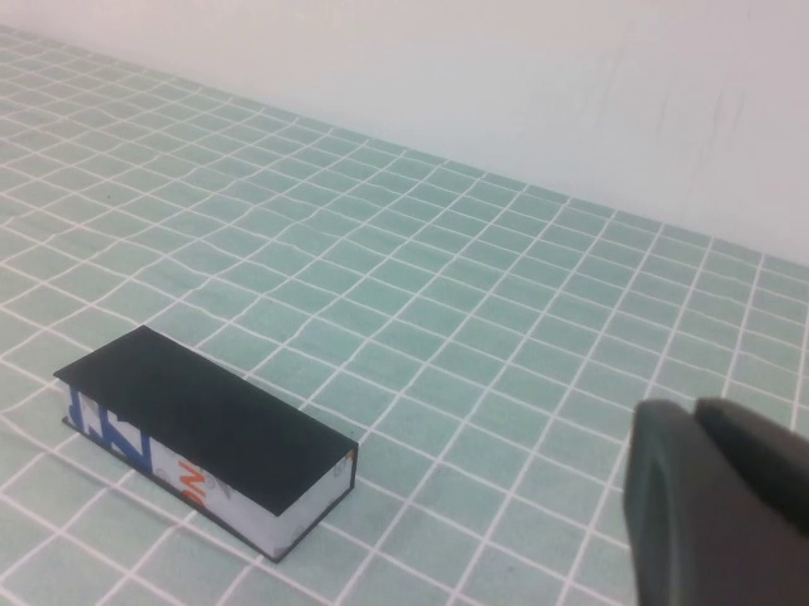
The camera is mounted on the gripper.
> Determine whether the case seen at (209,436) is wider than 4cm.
Yes
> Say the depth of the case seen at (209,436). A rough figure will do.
The estimated depth of the case seen at (209,436) from the camera is 43cm.
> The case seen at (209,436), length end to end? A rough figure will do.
Based on the photo, the length of the case seen at (209,436) is estimated at 17cm.
